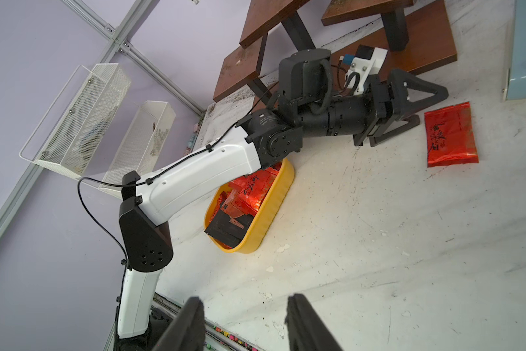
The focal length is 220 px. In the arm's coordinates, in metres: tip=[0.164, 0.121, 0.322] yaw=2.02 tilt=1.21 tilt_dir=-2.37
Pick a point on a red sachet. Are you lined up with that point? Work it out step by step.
Red sachet: at (448, 122)
Spot straight below the gripper: (400, 341)
Error right in the image ≈ 0.161 m
Error up in the image ≈ 0.253 m
Image right, in the arm's axes = (cos(yaw), sin(yaw)) = (cos(2.02), sin(2.02)) = (-0.434, 0.901)
Image up, in the arm's axes = (-sin(yaw), cos(yaw)) = (-0.901, -0.434)
Move = error right · image right + error up · image up = 0.161 · (-0.434, 0.901) + 0.253 · (-0.901, -0.434) = (-0.298, 0.035) m
Goal = tip + move = (0.164, 0.121) + (-0.298, 0.035) = (-0.134, 0.156) m
Distance to move = √((-0.298)² + 0.035²) = 0.300 m
Lined up (within 0.02 m)? 0.300 ≥ 0.02, so no
